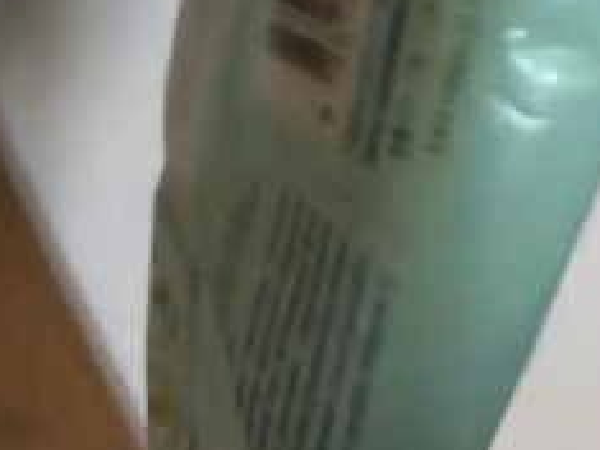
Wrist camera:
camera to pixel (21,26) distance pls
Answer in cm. About 37.0 cm
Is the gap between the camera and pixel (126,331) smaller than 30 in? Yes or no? Yes
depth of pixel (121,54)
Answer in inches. About 13.9 in
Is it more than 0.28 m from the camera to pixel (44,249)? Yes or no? Yes
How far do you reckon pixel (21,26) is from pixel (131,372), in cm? About 21.4 cm
